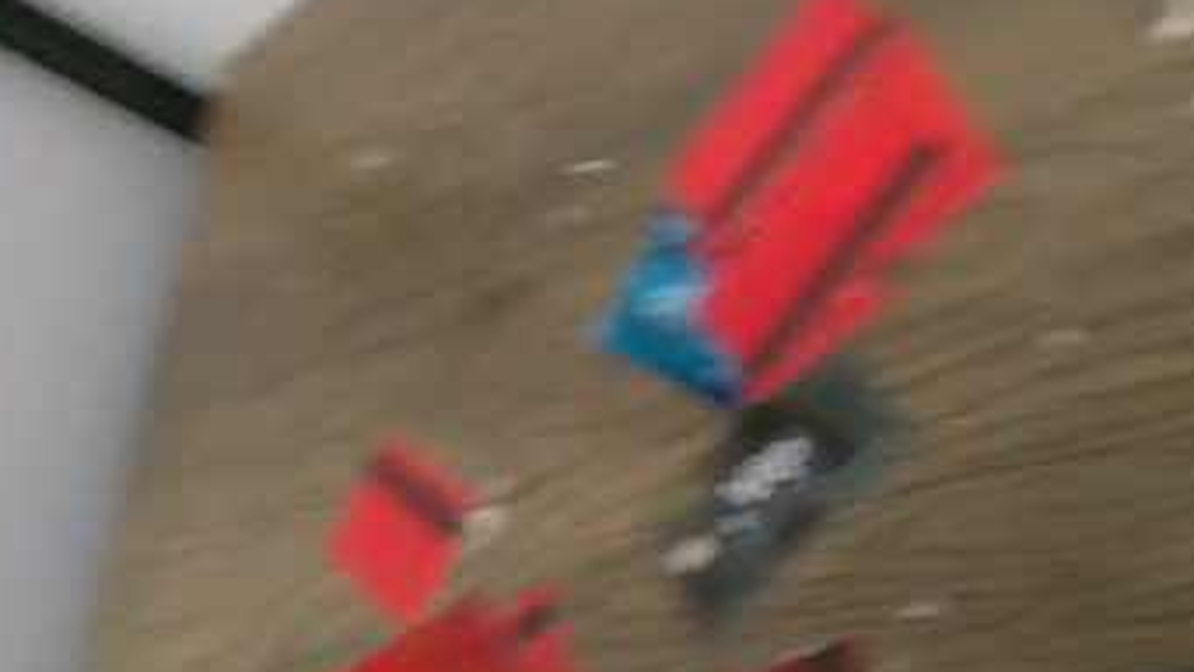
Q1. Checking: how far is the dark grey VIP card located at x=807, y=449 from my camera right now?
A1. I'd say 0.387 m.

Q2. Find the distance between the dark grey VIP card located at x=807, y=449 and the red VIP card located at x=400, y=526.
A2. Approximately 0.202 m.

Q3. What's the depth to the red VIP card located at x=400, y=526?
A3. 0.532 m.

